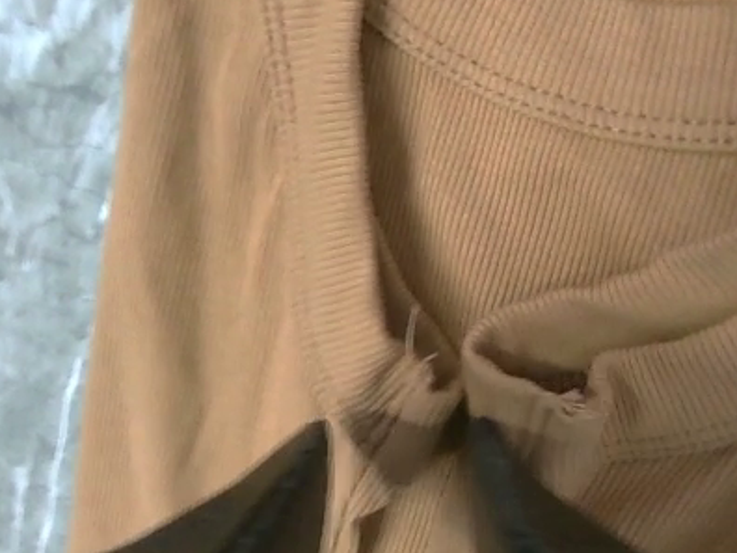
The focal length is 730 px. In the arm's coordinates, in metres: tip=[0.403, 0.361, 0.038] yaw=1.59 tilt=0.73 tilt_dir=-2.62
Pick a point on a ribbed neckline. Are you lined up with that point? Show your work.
Ribbed neckline: pixel (672, 75)
Spot straight below the gripper: (401, 440)
Error right in the picture ≈ 0.047 m
Error up in the picture ≈ 0.070 m
Picture right, in the arm's axes = (cos(yaw), sin(yaw)) = (cos(1.59), sin(1.59)) = (-0.019, 1.000)
Picture up, in the arm's axes = (-sin(yaw), cos(yaw)) = (-1.000, -0.019)
Move = error right × picture right + error up × picture up = 0.047 × (-0.019, 1.000) + 0.070 × (-1.000, -0.019) = (-0.071, 0.046) m
New position = tip + move = (0.403, 0.361) + (-0.071, 0.046) = (0.332, 0.407) m
Length of the move = √((-0.071)² + 0.046²) = 0.085 m
Lined up (within 0.02 m)? 0.085 ≥ 0.02, so no
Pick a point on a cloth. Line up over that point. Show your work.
Cloth: pixel (635, 187)
Spot straight below the gripper: (401, 440)
Error right in the picture ≈ 0.042 m
Error up in the picture ≈ 0.051 m
Picture right, in the arm's axes = (cos(yaw), sin(yaw)) = (cos(1.59), sin(1.59)) = (-0.019, 1.000)
Picture up, in the arm's axes = (-sin(yaw), cos(yaw)) = (-1.000, -0.019)
Move = error right × picture right + error up × picture up = 0.042 × (-0.019, 1.000) + 0.051 × (-1.000, -0.019) = (-0.052, 0.041) m
New position = tip + move = (0.403, 0.361) + (-0.052, 0.041) = (0.351, 0.402) m
Length of the move = √((-0.052)² + 0.041²) = 0.066 m
Lined up to begin with (within 0.02 m)? 0.066 ≥ 0.02, so no
